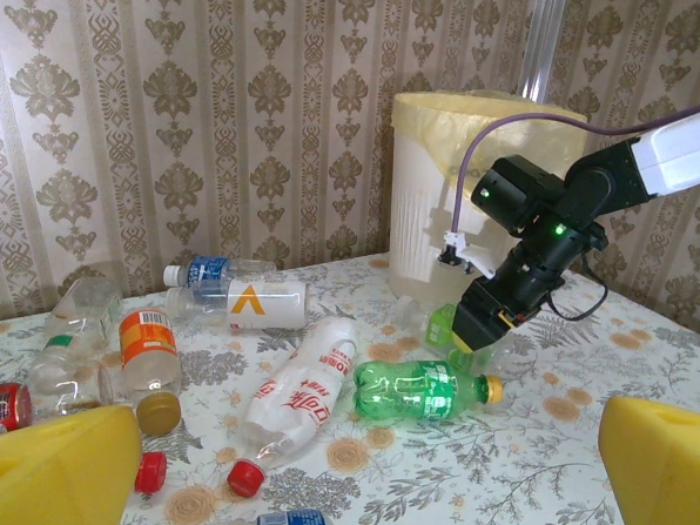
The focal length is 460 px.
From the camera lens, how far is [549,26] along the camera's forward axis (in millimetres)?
871

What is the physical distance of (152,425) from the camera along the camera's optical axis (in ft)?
1.450

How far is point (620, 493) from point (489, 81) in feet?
3.045

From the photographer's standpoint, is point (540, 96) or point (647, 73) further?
point (540, 96)

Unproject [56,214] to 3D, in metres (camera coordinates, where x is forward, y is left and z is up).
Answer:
(0.600, 0.385, 0.063)

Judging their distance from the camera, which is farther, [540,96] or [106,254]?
[540,96]

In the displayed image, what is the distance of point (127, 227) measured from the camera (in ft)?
2.145

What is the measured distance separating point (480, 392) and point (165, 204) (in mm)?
500

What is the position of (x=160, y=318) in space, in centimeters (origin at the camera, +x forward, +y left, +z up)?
(53.9, 22.2, -6.6)

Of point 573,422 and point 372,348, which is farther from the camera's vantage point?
point 372,348

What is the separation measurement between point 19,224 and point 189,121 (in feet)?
0.831

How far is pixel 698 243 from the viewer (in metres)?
0.737

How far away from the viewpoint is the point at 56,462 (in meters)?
0.073

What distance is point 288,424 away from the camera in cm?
43.7

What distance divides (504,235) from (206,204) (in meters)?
0.437

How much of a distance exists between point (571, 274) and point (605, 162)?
19.90 inches

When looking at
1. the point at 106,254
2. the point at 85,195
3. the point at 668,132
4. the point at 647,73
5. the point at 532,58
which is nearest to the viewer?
the point at 668,132

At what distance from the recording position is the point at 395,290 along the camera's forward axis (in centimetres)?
74.1

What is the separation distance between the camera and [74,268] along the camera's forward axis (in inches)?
25.13

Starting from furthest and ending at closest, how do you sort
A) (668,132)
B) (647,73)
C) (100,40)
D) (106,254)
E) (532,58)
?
(532,58) → (647,73) → (106,254) → (100,40) → (668,132)

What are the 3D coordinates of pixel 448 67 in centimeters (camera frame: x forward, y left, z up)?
(82.9, -18.0, 35.8)

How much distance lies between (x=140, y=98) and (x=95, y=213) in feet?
0.548

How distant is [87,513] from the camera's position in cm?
8.0
